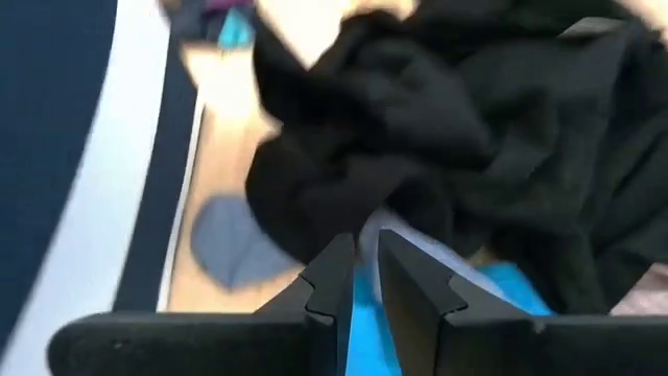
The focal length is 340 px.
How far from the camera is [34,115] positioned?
0.461ft

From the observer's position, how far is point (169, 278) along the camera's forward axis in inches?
11.25

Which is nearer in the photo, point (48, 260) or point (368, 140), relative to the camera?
point (48, 260)

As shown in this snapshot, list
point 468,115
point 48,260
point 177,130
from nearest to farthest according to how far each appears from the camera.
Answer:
point 48,260, point 468,115, point 177,130

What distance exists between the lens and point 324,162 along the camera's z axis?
23.1 cm

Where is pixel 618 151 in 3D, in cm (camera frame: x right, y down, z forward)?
(18.4, -2.6, 21.9)

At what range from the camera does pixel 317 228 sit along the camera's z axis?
233mm

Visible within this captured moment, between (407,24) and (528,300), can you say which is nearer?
(528,300)

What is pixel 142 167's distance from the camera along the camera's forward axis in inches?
9.08

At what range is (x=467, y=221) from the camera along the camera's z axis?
0.717ft

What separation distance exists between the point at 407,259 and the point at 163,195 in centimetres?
24.0

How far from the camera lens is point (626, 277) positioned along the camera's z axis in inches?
8.85

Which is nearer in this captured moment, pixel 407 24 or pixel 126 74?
pixel 126 74

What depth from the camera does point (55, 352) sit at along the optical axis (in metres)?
0.035

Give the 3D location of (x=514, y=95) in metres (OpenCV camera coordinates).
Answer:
(0.114, -0.062, 0.216)

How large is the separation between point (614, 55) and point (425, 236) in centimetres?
16.2

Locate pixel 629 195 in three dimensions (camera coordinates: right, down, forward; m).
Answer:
(0.217, 0.003, 0.248)

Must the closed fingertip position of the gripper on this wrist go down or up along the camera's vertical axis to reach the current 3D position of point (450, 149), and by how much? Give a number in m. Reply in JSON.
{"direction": "up", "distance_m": 0.043}

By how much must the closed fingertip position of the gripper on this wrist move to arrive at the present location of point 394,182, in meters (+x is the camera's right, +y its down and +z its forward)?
(0.022, -0.024, 0.078)

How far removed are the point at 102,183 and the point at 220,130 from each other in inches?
7.00

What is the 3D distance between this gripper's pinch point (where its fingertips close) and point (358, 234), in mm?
99

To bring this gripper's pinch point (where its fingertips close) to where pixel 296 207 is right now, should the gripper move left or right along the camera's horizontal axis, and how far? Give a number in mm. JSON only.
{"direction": "left", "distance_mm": 39}

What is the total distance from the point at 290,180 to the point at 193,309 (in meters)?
0.150

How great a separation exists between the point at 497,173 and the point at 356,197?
85 mm

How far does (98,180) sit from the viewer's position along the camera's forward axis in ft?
0.603

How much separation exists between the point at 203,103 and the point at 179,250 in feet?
0.509

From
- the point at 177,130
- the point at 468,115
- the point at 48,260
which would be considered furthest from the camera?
the point at 177,130
